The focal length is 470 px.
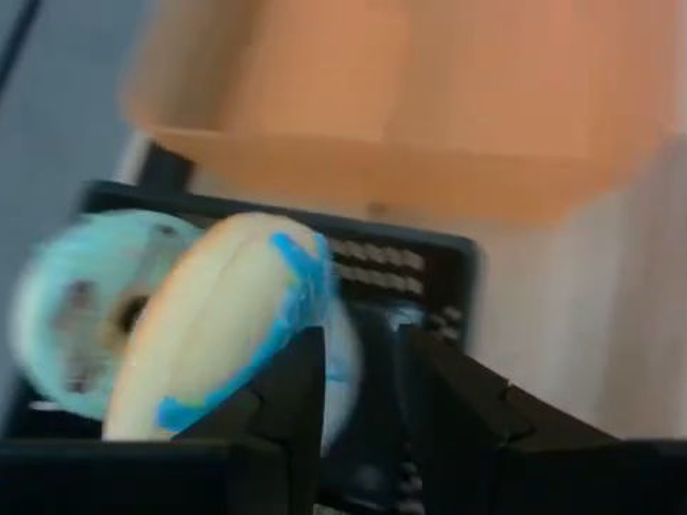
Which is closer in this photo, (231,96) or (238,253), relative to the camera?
(238,253)

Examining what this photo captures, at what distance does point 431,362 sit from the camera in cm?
8.3

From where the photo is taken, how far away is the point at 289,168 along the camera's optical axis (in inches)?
7.65

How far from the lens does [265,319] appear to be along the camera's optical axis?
10.6 cm

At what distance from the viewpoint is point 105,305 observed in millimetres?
144

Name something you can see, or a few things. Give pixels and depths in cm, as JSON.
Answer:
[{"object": "black basket", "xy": [424, 275], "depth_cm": 16.0}]

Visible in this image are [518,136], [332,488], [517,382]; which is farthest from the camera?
[518,136]

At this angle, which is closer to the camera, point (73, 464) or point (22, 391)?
point (73, 464)

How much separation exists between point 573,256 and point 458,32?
122 millimetres

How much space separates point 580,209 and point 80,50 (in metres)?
1.364

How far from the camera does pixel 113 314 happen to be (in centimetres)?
14.4

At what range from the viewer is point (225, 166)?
0.671ft

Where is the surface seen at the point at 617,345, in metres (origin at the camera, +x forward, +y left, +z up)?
(0.181, -0.105, -0.034)

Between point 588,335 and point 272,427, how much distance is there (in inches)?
6.39

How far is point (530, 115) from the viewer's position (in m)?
0.212

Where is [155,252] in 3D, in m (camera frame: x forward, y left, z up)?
(0.151, 0.062, 0.002)

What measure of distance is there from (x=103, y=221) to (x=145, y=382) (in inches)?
3.00

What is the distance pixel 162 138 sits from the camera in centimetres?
17.7
